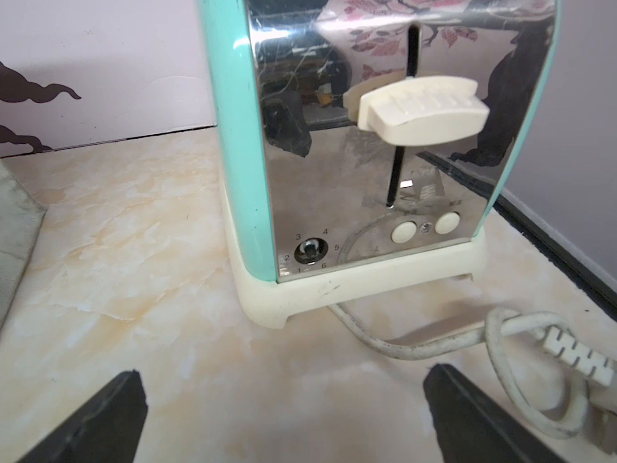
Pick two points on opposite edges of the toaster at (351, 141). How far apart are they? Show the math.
True size ≈ 16.0 cm
Edges: (220, 141), (523, 141)
Apparent size = 523 - 220 = 303 px
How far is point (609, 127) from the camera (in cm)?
25.7
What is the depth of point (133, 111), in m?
0.447
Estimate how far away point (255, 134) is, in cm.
13.5
